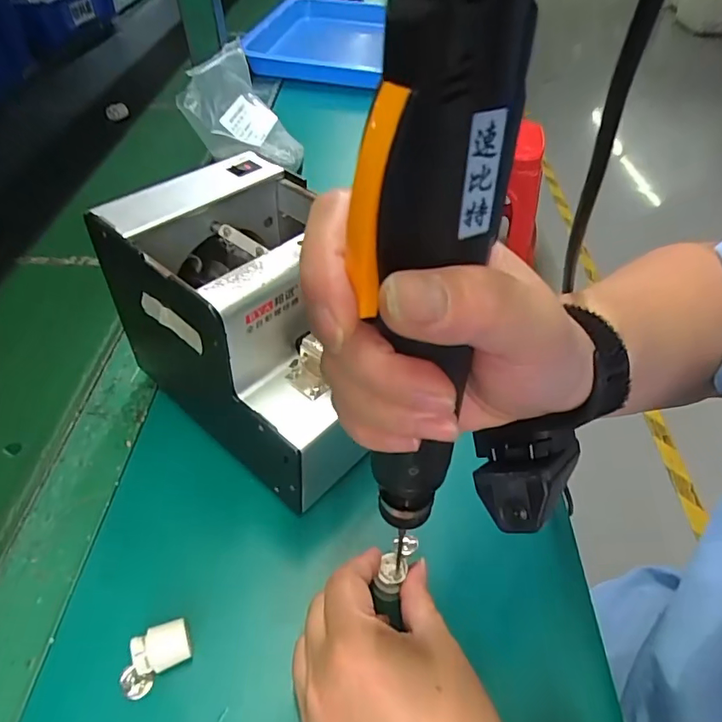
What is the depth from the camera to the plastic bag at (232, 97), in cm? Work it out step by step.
Edge pixels: (223, 46), (297, 171)
Physical span across the line of sight ≈ 17.1 cm
Apparent span = √((297 - 223)² + (171 - 46)²) = 145 px
Focal length ≈ 500 px
Distance from the camera = focal length · physical span / apparent span = 500 · 17.1 / 145 = 59.0 cm
